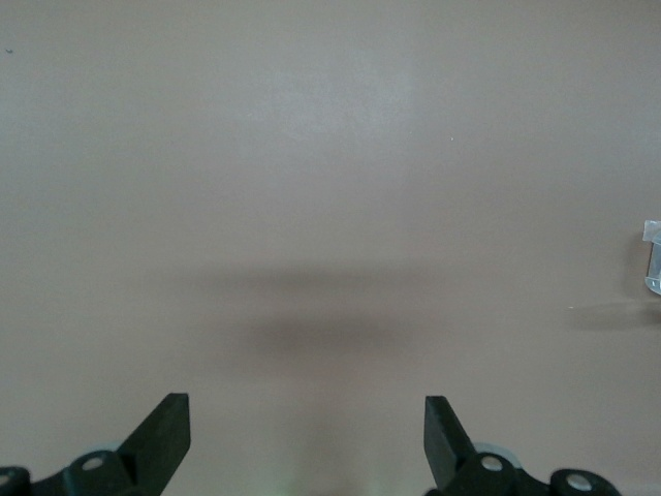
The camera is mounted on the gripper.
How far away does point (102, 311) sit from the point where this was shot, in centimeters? 57.8
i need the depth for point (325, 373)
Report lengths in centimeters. 60.2
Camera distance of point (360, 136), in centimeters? 53.9
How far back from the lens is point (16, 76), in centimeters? 51.6
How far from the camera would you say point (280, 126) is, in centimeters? 53.4
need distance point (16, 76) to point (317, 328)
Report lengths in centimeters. 52.0
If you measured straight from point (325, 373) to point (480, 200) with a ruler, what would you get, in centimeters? 33.7
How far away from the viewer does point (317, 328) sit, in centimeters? 58.8
